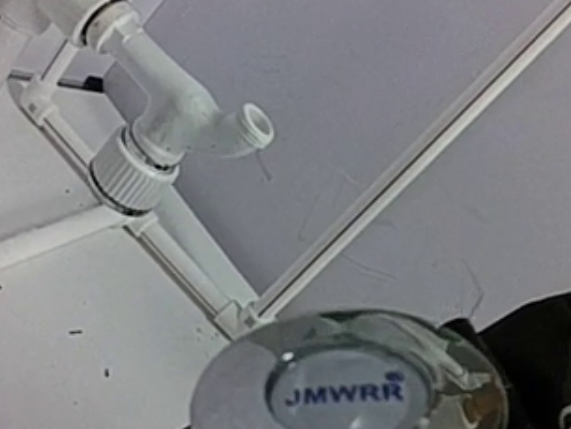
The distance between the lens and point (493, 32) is 70.9 centimeters.
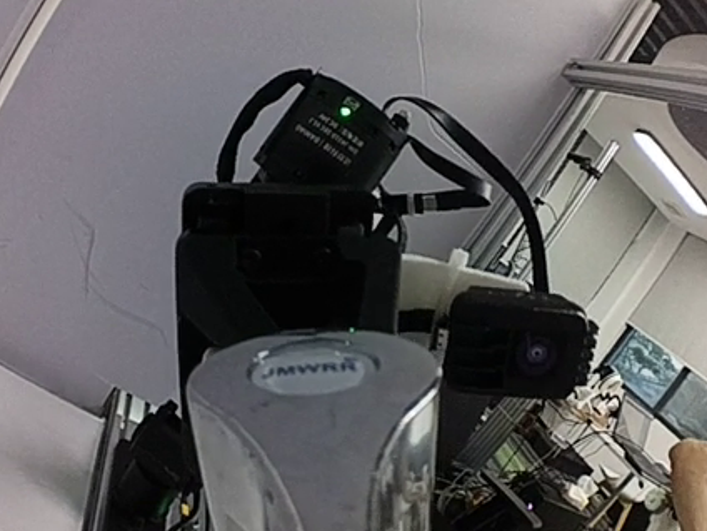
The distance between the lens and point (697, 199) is 377.8 centimeters.
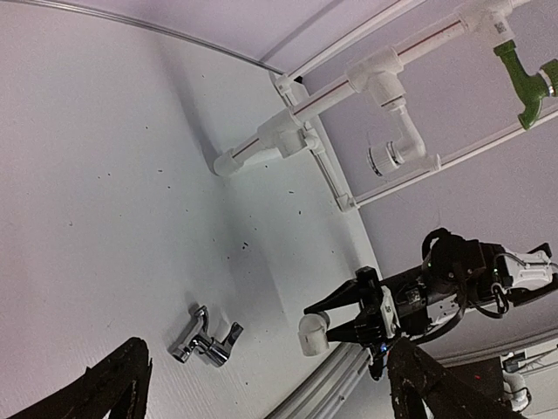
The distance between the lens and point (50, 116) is 29.0 centimeters.
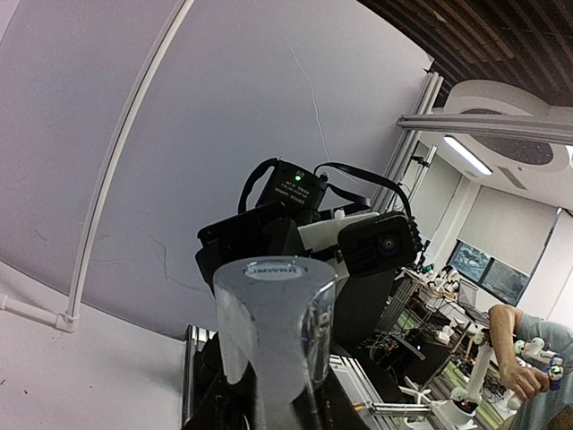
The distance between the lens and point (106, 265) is 64.3 centimeters.
